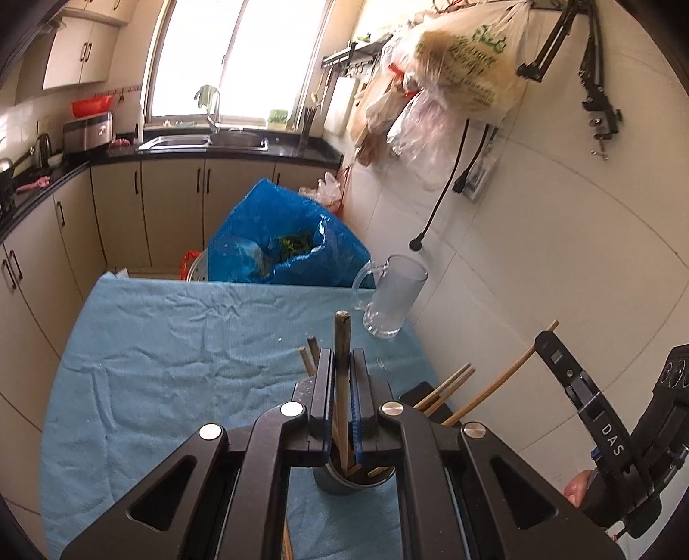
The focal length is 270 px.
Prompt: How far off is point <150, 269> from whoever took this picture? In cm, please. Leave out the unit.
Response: 134

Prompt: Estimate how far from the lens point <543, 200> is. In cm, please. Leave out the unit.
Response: 36

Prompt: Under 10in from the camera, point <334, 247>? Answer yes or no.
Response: no

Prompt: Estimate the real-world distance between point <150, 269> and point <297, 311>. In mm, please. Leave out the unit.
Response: 1405

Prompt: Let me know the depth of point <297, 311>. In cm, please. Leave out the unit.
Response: 51

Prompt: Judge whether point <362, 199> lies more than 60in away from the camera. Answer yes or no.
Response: no

